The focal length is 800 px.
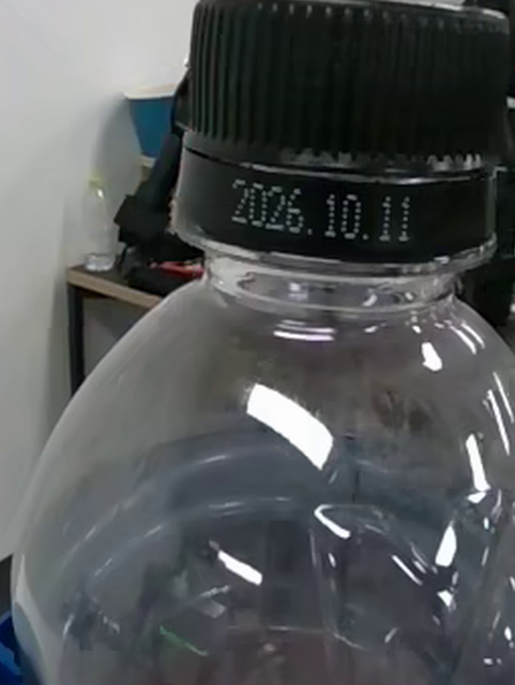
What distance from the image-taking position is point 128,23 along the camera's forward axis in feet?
5.774

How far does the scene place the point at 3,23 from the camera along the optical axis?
1.508 m

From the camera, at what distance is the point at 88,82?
1.710 metres

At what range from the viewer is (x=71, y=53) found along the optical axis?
65.22 inches

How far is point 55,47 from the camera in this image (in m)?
1.621

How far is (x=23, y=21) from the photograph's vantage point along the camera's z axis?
154.3 cm

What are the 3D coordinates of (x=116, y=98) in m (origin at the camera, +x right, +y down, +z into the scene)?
(-0.315, -0.547, 1.786)

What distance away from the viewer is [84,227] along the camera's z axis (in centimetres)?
180.5

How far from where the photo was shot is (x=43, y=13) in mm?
1578

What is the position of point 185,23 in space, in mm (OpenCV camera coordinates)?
(-172, -766, 1903)

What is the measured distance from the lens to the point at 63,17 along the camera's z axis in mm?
1616
